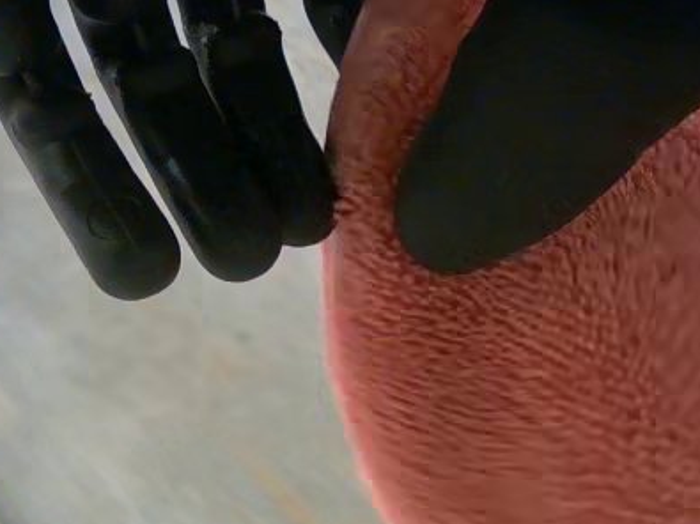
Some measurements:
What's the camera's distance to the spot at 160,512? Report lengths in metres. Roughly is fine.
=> The estimated depth of the spot at 160,512 from the camera is 0.61 m.
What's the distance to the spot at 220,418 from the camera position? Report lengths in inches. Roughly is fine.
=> Seen from the camera, the spot at 220,418 lies at a depth of 25 in.
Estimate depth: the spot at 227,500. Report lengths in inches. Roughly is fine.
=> Measured from the camera, the spot at 227,500 is 24 in away.
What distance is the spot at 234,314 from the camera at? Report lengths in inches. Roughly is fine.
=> The camera is separated from the spot at 234,314 by 26 in.
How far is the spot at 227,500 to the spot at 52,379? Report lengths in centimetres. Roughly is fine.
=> The segment joining the spot at 227,500 and the spot at 52,379 has a length of 22 cm.
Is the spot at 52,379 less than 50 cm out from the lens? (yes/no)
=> No.
